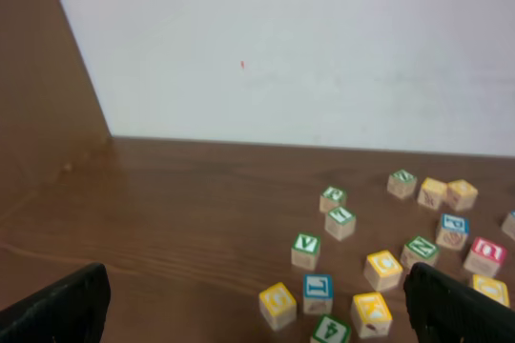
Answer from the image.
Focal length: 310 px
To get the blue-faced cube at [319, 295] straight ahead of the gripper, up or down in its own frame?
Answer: The gripper should go down.
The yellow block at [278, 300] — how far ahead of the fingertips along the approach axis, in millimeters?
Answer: Roughly 164 millimeters ahead of the tips.
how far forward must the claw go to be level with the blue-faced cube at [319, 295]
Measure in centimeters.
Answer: About 16.6 centimeters.
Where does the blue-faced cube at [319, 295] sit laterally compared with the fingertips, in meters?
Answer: Around 0.069 meters to the right.
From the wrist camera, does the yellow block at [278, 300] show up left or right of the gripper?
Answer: Right!
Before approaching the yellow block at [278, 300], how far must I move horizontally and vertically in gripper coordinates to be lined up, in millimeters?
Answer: You'd move 26 millimeters to the right and 195 millimeters down.
